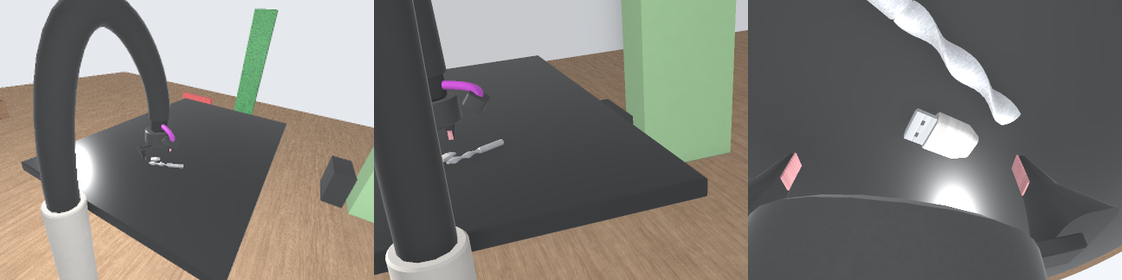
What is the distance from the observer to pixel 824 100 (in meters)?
0.086

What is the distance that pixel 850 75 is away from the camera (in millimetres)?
81

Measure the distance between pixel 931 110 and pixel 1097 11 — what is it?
88 millimetres

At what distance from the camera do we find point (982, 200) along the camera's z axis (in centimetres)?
13.0

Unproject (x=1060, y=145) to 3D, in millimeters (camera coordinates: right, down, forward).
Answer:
(68, 3, 108)

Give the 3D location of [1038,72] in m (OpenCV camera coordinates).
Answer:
(0.044, -0.028, 0.084)

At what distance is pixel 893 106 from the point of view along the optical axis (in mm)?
91

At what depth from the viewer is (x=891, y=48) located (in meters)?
0.076

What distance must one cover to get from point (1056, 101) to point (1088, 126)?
0.098ft

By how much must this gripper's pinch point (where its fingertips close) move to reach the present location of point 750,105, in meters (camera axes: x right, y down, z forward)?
(-0.077, -0.027, -0.013)

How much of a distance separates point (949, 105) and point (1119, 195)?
179 millimetres

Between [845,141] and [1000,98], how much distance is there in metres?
0.072

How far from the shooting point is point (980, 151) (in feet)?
0.350

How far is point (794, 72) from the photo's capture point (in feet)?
0.253

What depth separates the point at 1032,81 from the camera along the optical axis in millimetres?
86

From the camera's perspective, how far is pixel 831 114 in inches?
3.57

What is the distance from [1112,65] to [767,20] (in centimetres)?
15.5

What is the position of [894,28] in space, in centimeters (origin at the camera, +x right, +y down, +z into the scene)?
(-1.4, -4.0, 7.2)

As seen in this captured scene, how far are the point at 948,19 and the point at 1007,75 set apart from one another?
0.033 m
